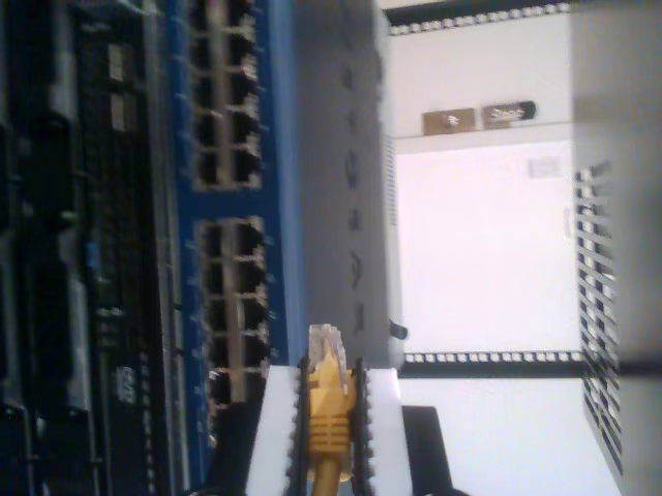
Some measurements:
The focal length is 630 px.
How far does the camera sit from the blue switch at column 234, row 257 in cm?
24.1
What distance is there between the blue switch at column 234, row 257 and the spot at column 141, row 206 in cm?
3.9
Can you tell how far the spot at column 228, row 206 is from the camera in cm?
24.0
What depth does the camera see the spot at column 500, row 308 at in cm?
210.3
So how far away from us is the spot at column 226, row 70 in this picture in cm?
24.0
